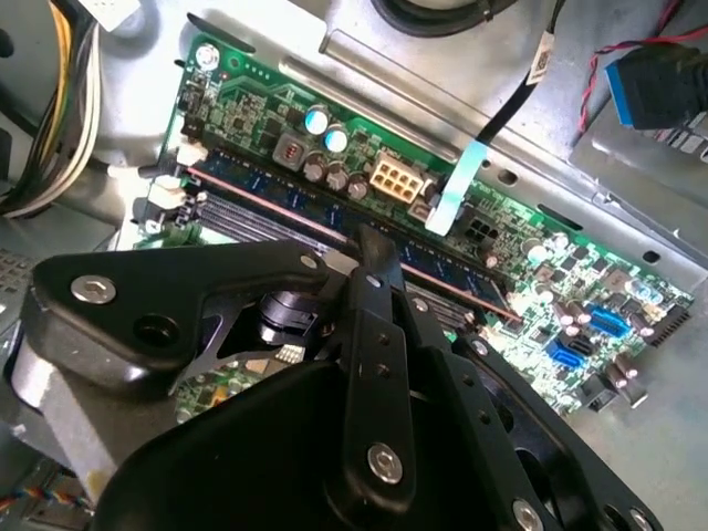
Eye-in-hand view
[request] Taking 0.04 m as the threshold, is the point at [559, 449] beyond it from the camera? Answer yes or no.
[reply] Yes
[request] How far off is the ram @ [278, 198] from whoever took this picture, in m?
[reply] 0.158 m
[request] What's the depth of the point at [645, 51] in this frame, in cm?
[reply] 12.6 cm
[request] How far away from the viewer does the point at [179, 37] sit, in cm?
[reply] 15.8 cm
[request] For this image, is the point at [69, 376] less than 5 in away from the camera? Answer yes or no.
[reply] Yes
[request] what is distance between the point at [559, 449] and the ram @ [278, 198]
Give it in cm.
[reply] 11.5 cm
